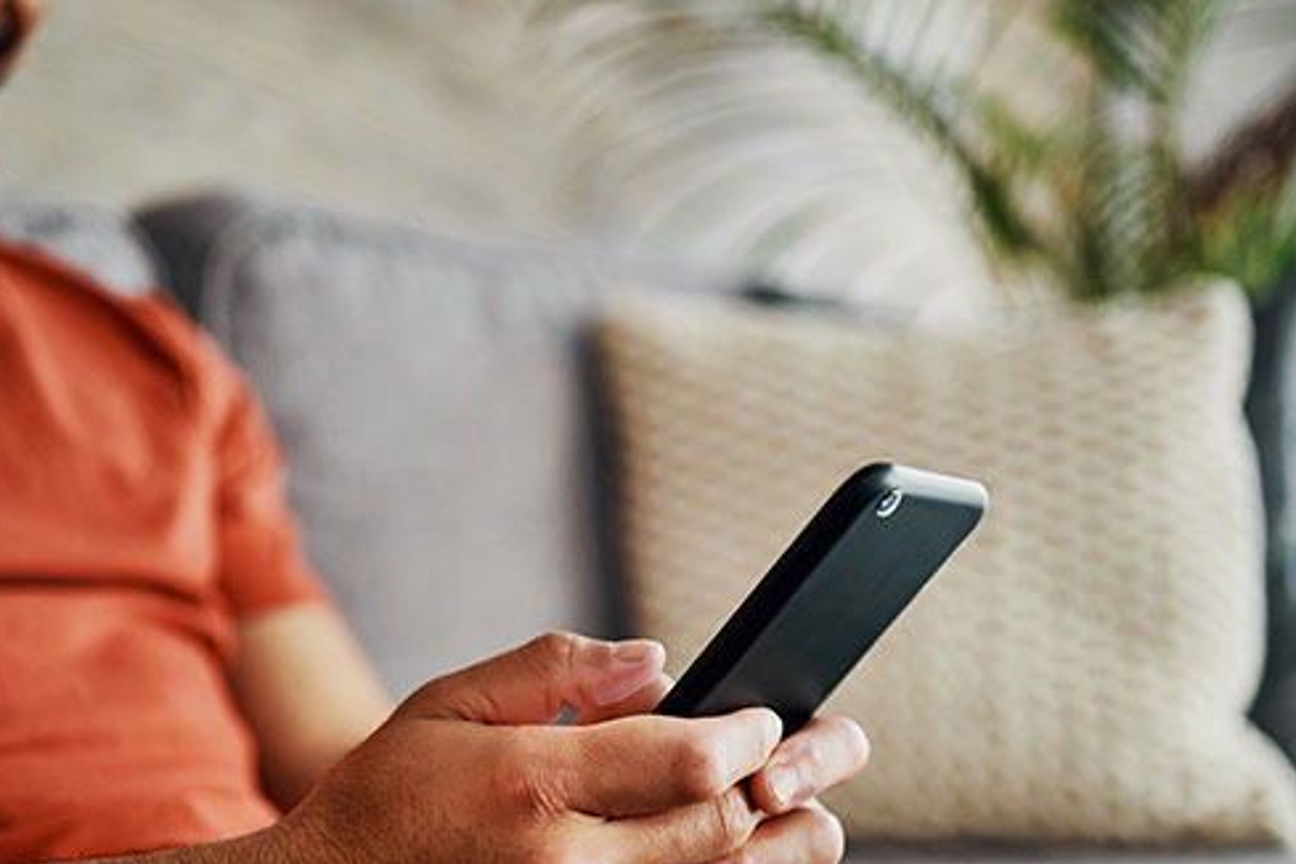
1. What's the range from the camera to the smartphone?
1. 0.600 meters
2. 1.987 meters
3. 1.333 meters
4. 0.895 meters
1
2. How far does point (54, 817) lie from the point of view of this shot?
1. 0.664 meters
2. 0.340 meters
1
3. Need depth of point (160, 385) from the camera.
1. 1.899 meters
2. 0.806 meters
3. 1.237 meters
2
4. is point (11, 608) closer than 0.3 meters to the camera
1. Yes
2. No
2
